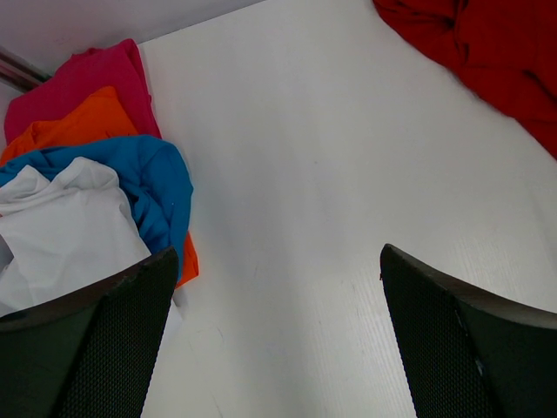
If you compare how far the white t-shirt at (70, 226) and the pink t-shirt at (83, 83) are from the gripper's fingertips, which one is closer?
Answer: The white t-shirt
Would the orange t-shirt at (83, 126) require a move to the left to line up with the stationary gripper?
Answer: No
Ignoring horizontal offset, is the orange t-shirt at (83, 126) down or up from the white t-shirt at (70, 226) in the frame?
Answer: Up
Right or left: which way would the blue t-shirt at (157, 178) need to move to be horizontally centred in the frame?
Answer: Right
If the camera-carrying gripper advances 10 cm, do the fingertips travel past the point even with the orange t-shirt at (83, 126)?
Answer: No
